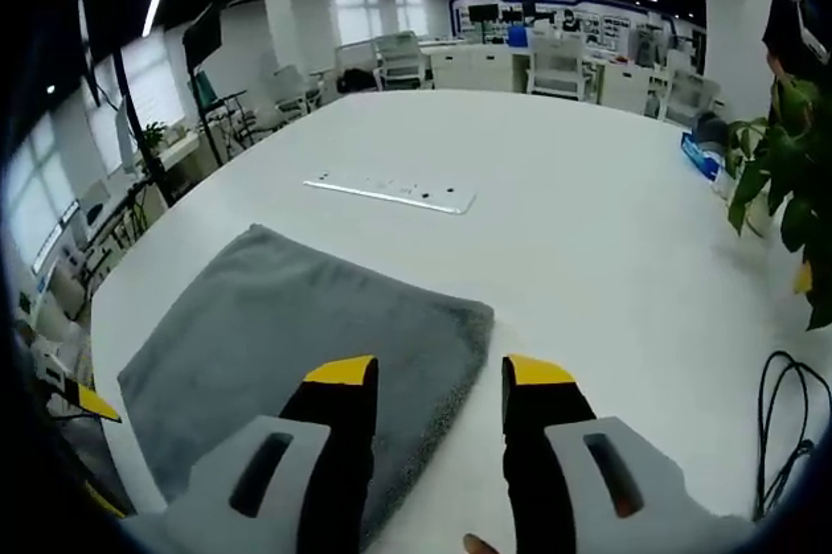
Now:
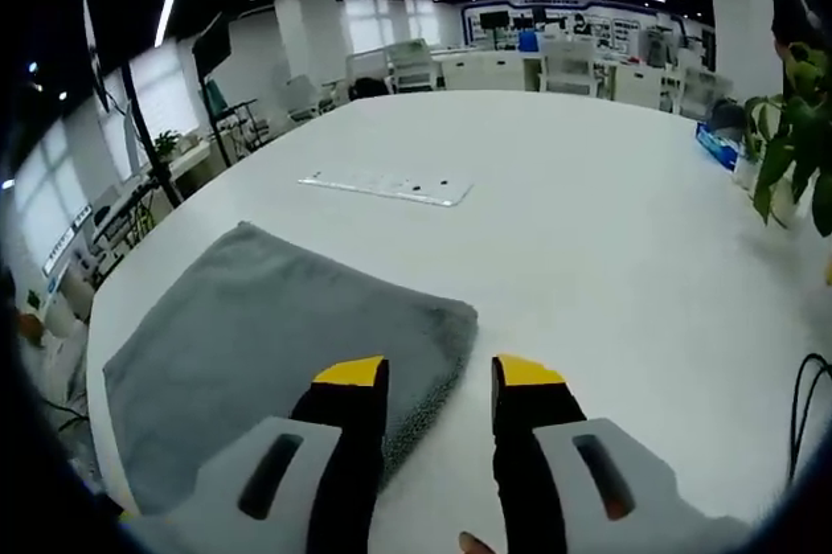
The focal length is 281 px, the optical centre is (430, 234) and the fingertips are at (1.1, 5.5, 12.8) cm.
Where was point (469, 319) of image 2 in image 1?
[487, 317]
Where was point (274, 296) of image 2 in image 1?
[299, 301]
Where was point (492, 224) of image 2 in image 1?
[497, 231]
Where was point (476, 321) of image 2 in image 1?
[493, 319]
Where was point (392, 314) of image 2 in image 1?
[418, 316]
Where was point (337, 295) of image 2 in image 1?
[367, 300]
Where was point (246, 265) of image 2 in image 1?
[265, 270]
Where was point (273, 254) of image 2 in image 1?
[293, 259]
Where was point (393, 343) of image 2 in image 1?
[422, 342]
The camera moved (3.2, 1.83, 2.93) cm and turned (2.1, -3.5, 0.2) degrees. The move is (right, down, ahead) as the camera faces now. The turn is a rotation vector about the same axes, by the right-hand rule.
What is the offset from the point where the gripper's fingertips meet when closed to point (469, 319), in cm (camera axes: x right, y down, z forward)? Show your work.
Same point in image 1: (487, 317)
Lens distortion: small
Without the rotation = (487, 317) rotated by (-2.1, 3.5, -0.2) degrees = (506, 329)
Disparity in x = 506 - 469 = 37 px
Pixels from centre = 506 - 430 = 76 px
Depth = (focal length · move right - pixels from centre · move ahead) / disparity = (281 · 3.2 - 76 · 2.93) / 37 = (899.2 - 222.68) / 37 = 676.52 / 37 = 18.3 cm
Right of the camera ≈ 2.7 cm
Down from the camera ≈ 5.7 cm
From the fingertips = (right, down, depth) - fingertips = (2.7, 5.7, 18.3) - (1.1, 5.5, 12.8) = (1.6, 0.2, 5.5) cm
Between the fingers? no
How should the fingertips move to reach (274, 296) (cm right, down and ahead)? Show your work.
Same point in image 1: (299, 301)
Lens distortion: too large to triangulate
Depth ≈ 22.3 cm
Right of the camera ≈ -14.2 cm
Down from the camera ≈ 5.7 cm
From the fingertips = (right, down, depth) - fingertips = (-14.2, 5.7, 22.3) - (1.1, 5.5, 12.8) = (-15.3, 0.2, 9.5) cm
Between the fingers? no
